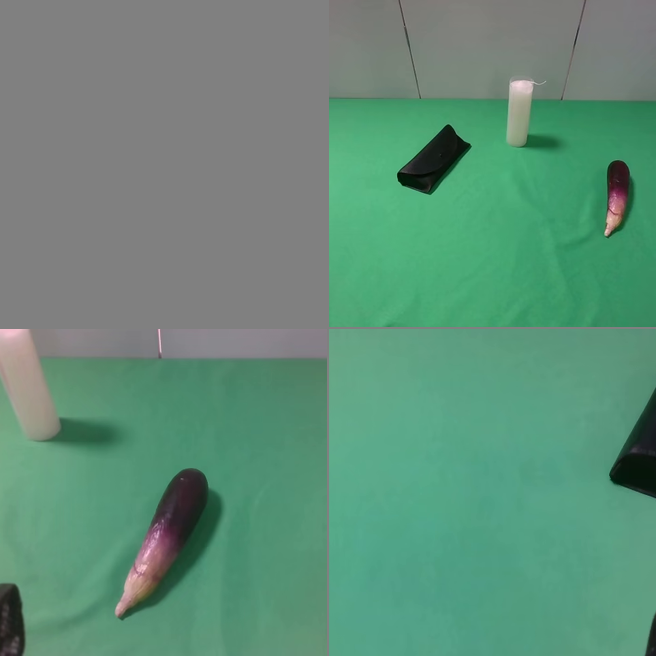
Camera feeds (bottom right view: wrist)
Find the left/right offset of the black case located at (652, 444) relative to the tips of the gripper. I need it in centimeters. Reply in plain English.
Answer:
Measured left/right from the fingertips, the black case located at (652, 444) sits 18.5 centimeters right.
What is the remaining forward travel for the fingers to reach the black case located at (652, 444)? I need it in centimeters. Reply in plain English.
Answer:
Ignoring sideways offset, the black case located at (652, 444) is ahead of the fingertips along the gripper's axis by 29.9 centimeters.
